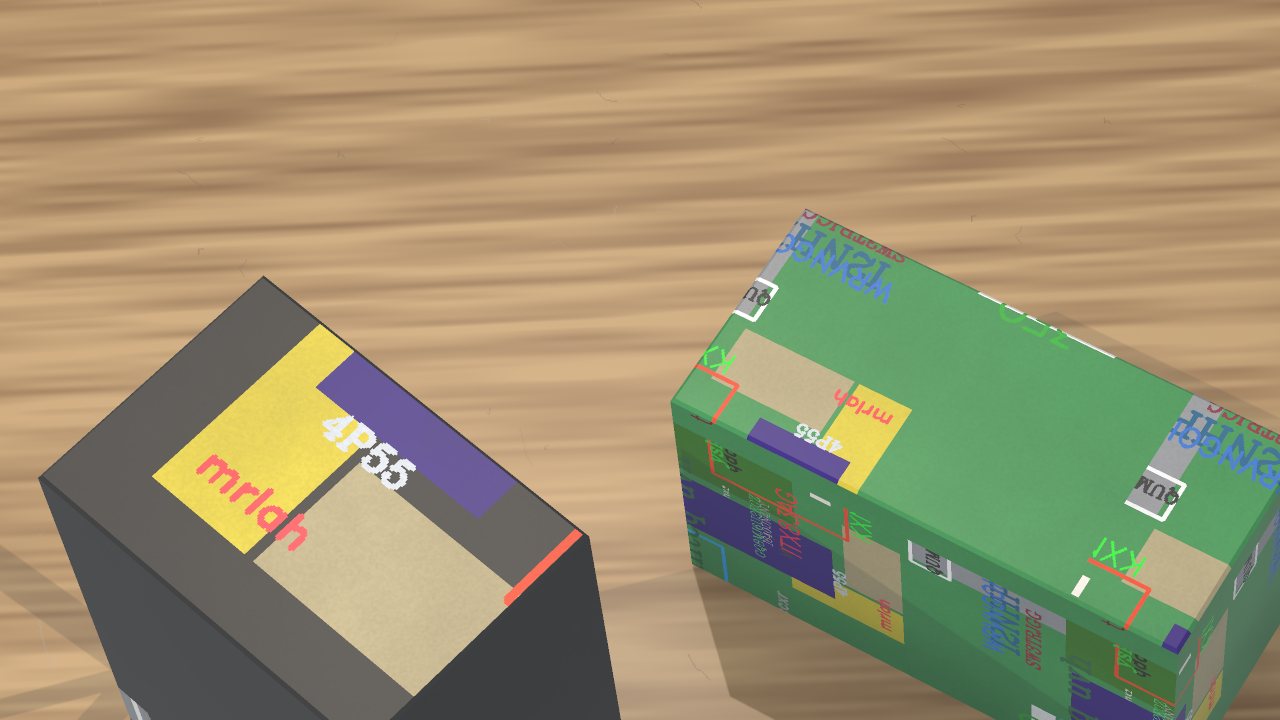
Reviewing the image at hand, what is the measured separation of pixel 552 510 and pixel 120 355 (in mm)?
244

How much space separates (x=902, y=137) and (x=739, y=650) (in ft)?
0.475

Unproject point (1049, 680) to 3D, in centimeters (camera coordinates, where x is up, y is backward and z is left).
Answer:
(-7.0, -96.1, -8.9)

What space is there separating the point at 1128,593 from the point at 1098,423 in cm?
4.1

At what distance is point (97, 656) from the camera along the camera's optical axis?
1019mm

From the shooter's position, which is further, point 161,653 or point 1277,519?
point 1277,519

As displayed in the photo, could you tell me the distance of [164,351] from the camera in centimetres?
106.1

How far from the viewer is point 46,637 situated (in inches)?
40.28

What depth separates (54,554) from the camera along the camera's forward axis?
1.034 meters

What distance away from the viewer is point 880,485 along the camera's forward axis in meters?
0.941

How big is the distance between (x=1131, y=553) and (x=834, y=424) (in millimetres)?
70

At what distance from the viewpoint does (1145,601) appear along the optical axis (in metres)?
0.922

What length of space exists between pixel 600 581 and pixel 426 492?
0.578 feet

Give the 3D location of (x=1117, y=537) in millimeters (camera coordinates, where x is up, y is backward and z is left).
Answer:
(-37, -931, -100)

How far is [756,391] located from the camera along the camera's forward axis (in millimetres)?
956

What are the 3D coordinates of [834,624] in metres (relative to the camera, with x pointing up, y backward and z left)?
(-0.060, -1.002, -0.044)

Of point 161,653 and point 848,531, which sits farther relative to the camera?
point 848,531

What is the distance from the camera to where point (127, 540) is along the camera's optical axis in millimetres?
848

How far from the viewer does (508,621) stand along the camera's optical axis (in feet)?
2.745

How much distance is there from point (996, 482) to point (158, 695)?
0.182 metres
